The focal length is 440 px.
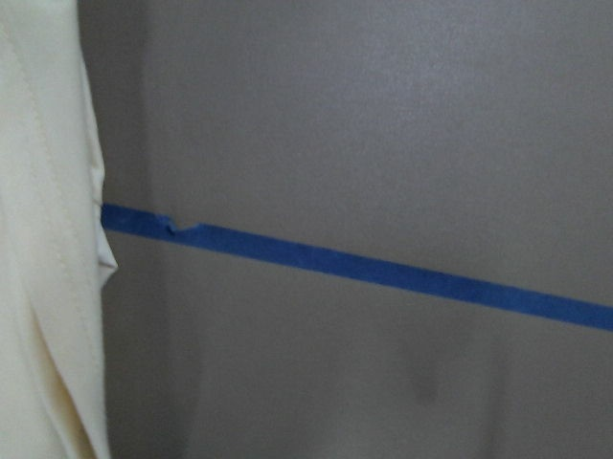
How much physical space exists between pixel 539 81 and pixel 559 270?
0.08 meters

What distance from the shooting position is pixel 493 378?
0.590ft

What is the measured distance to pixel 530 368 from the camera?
0.594 feet

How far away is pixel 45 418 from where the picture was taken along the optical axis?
159 mm

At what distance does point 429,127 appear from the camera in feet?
0.60

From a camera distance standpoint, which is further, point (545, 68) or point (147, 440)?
point (545, 68)

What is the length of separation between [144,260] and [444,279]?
0.391 feet

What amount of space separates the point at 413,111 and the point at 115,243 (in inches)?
5.10

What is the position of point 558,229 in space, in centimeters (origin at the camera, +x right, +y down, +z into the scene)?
(10.5, 0.0, 18.5)

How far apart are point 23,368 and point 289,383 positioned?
0.10m

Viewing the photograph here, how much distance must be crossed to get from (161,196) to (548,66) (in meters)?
0.17

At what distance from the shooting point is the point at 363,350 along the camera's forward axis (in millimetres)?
176

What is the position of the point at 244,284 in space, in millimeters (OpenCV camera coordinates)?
(-25, 22, 173)

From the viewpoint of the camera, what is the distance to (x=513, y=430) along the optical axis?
0.588 ft

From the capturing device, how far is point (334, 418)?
0.570 feet

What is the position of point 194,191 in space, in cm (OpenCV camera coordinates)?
(-4.4, -1.4, 17.3)

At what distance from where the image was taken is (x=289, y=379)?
17.3 centimetres

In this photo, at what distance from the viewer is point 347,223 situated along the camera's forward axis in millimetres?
178

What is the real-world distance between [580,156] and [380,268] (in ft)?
0.32
